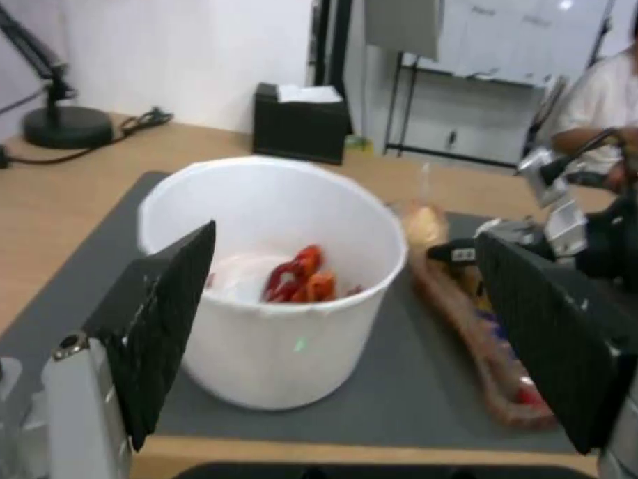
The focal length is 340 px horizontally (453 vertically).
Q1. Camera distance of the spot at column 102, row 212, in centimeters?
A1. 46.7 centimeters from the camera.

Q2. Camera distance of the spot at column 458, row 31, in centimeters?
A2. 278.2 centimeters from the camera.

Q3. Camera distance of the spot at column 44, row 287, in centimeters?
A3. 34.3 centimeters from the camera.

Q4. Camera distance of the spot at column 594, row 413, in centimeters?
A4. 7.6 centimeters from the camera.

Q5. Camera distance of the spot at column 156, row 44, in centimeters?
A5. 77.1 centimeters from the camera.

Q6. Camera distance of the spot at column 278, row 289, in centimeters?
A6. 35.5 centimeters from the camera.

